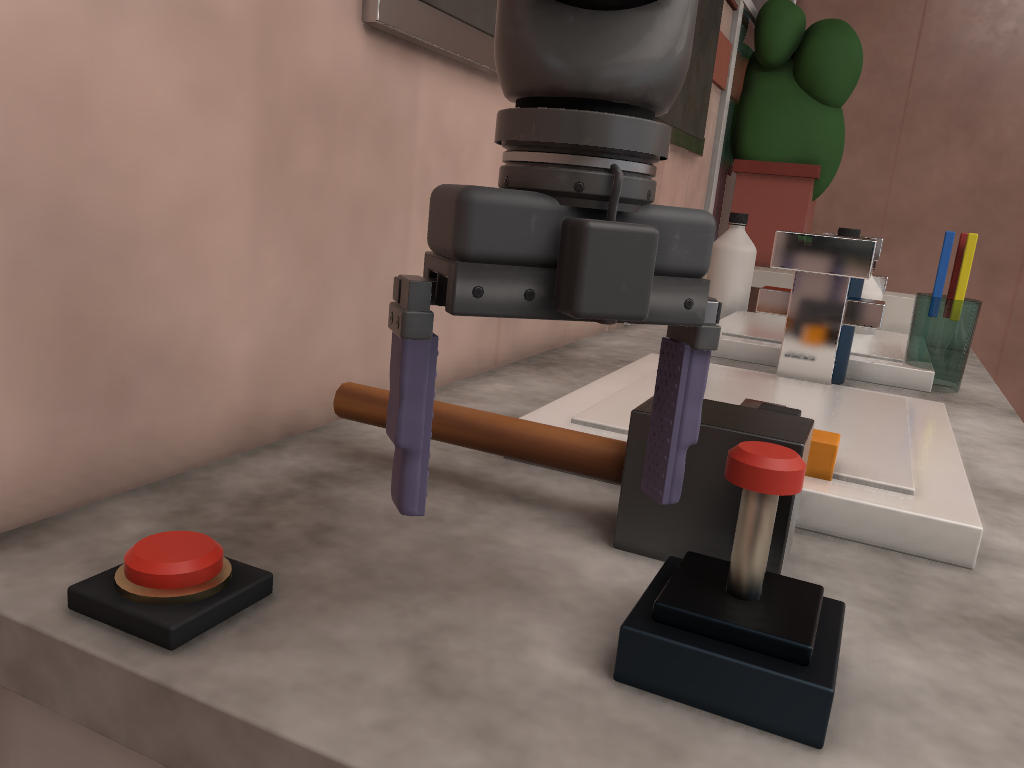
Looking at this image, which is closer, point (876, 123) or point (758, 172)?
point (758, 172)

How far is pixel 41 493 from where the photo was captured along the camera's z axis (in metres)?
0.467

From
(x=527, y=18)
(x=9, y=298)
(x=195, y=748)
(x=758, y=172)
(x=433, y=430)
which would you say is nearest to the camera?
(x=527, y=18)

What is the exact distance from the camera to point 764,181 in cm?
198.4

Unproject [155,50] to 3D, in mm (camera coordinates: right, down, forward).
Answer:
(-210, -197, 483)

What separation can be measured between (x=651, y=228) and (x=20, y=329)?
0.344 meters

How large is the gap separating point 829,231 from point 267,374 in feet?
7.977

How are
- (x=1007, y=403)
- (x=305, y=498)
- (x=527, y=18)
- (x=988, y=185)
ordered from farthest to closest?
(x=988, y=185) > (x=1007, y=403) > (x=305, y=498) > (x=527, y=18)

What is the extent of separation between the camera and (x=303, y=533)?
0.487m

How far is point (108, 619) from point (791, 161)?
1908 millimetres

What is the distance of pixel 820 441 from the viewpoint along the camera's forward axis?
589mm

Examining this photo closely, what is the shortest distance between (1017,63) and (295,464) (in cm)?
261.6

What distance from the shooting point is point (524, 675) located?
1.195 ft

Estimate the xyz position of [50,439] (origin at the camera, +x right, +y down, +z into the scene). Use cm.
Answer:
(-26.3, 3.2, 46.6)

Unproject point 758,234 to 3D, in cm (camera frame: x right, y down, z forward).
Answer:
(60.6, -36.7, 200.9)

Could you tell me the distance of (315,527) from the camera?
19.55 inches

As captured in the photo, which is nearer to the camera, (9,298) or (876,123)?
(9,298)

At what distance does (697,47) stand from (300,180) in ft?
3.804

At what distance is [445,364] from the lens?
2.910ft

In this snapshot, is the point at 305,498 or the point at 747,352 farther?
the point at 747,352

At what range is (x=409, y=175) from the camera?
2.477ft

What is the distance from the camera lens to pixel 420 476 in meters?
0.329
